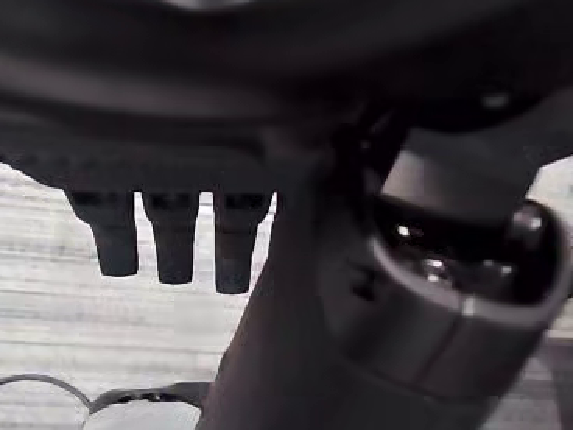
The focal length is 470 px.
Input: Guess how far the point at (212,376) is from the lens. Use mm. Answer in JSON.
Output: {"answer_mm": 575}
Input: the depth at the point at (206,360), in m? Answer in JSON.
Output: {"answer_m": 0.580}
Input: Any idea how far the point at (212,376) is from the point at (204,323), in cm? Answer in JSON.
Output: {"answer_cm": 7.0}
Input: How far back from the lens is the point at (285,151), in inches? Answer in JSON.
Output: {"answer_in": 2.5}
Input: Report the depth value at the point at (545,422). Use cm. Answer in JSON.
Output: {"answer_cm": 71.9}
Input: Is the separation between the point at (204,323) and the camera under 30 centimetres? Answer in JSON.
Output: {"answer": false}
